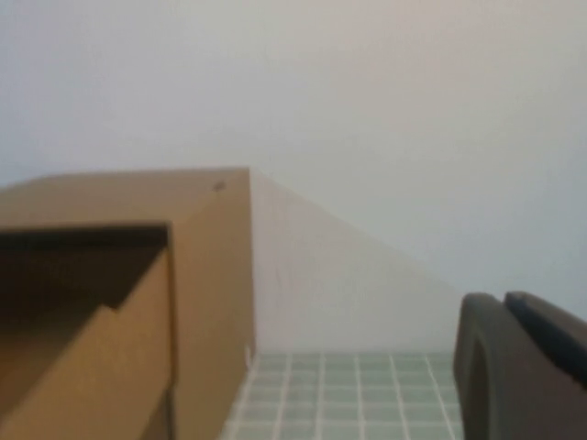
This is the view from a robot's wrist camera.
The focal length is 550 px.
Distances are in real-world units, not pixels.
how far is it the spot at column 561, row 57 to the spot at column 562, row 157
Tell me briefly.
About 0.123 metres, straight-line.
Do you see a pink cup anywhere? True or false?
false
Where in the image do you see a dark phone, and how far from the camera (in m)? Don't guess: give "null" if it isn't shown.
null
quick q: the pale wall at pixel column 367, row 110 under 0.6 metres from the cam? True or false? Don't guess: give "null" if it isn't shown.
false
